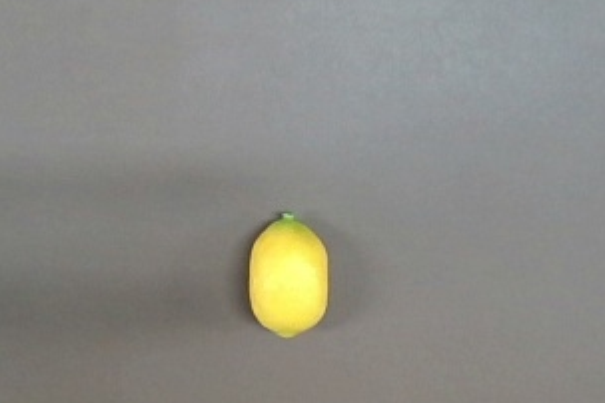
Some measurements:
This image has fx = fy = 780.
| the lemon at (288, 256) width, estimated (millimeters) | 56 |
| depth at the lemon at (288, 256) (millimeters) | 563 |
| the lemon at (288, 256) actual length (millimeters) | 91 |
